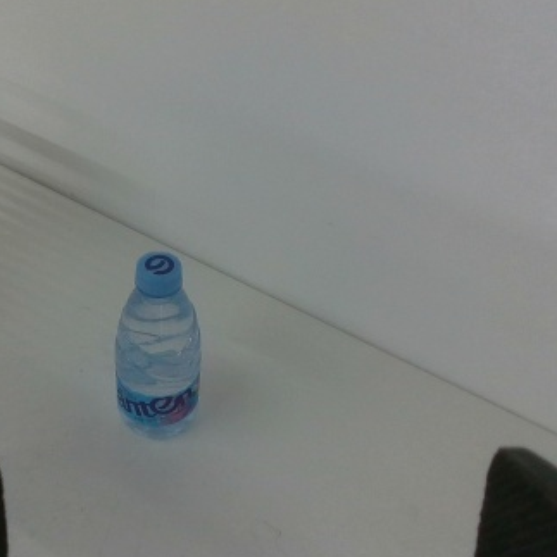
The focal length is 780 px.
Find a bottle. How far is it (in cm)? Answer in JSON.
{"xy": [159, 331], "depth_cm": 53.9}
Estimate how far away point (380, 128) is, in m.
0.570
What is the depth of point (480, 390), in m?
0.664
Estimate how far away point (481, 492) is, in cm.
60.9
